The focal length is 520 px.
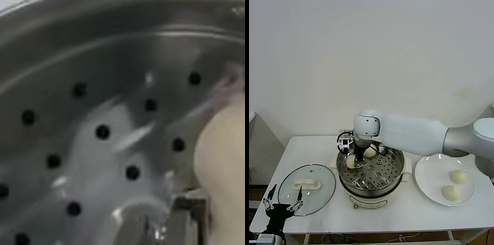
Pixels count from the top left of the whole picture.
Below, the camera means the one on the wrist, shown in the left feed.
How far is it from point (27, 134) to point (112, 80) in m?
0.04

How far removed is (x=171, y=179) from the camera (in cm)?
24.7

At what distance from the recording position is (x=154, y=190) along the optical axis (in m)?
0.25

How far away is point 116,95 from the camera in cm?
24.9

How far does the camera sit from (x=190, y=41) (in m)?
0.24

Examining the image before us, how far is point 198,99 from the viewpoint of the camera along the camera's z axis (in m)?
0.25

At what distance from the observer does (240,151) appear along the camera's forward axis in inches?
8.99

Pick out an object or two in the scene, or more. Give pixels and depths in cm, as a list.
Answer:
- perforated tray [2,195]: 24.6 cm

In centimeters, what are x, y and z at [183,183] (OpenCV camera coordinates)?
(2.9, 2.8, 24.7)

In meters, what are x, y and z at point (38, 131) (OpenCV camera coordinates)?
(-0.035, 0.003, 0.246)

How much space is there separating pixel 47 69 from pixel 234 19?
85 millimetres

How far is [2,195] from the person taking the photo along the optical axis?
0.25m

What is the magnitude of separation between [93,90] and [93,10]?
2.68 inches

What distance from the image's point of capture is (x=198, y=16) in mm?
211
